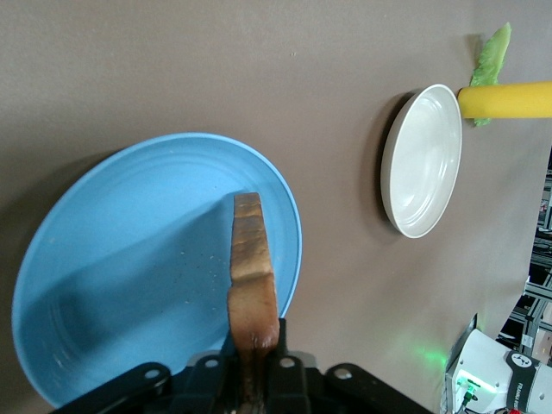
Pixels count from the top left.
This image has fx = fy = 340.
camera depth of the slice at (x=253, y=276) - 5.6 inches
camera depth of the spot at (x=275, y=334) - 5.1 inches
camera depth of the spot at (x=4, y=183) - 6.8 inches
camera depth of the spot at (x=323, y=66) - 12.4 inches
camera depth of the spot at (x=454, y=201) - 24.2 inches
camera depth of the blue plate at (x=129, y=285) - 8.6 inches
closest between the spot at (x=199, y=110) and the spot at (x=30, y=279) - The spot at (x=30, y=279)
